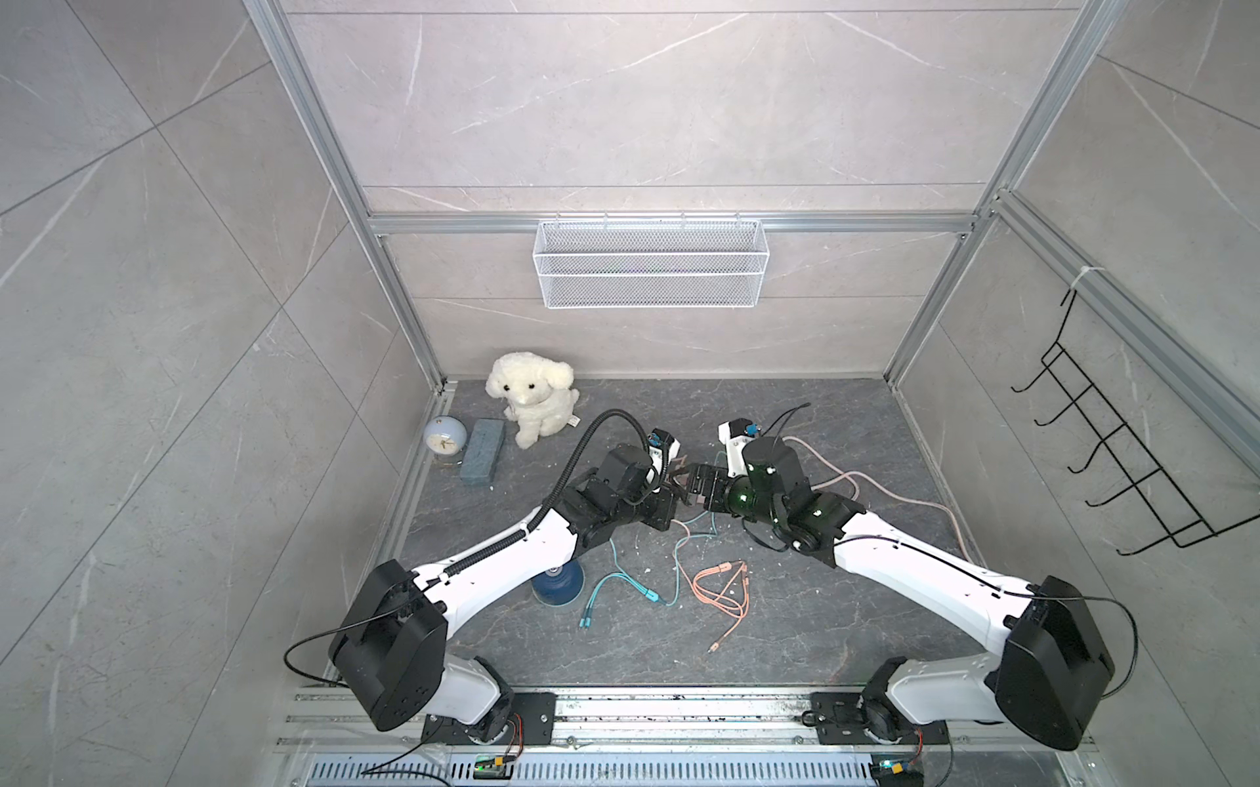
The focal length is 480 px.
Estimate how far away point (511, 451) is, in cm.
108.6
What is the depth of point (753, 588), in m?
0.889
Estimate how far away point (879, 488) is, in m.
1.019
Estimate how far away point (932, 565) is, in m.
0.492
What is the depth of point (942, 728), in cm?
74.4
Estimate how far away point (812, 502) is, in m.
0.623
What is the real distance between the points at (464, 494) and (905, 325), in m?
1.092
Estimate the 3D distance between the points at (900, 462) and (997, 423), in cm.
20.1
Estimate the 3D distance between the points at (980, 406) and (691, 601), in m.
0.708
